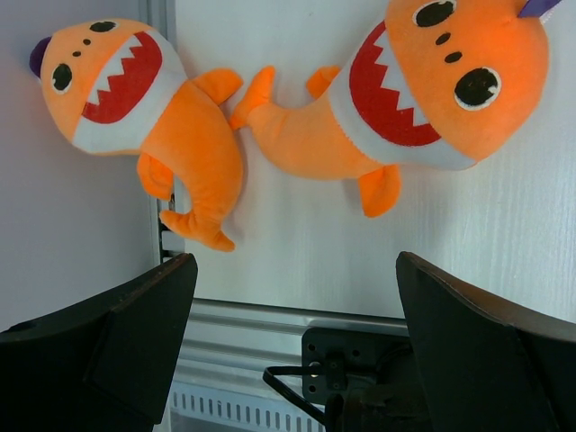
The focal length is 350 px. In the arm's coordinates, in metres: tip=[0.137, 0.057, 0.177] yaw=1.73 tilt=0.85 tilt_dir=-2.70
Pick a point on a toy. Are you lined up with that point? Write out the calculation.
Toy: at (121, 96)
Spot straight below the gripper: (354, 226)
Gap right in the picture ≈ -0.165 m
Gap up in the picture ≈ 0.104 m
Picture right, in the arm's axes = (cos(yaw), sin(yaw)) = (cos(1.73), sin(1.73)) = (-0.159, 0.987)
Picture up, in the arm's axes = (-sin(yaw), cos(yaw)) = (-0.987, -0.159)
Move = gap right × picture right + gap up × picture up = -0.165 × (-0.159, 0.987) + 0.104 × (-0.987, -0.159) = (-0.076, -0.179) m
Target = tip + move = (0.137, 0.057) + (-0.076, -0.179) = (0.061, -0.122) m
Length of the move = √((-0.076)² + (-0.179)²) = 0.194 m
Lined up (within 0.02 m)? 0.194 ≥ 0.02, so no
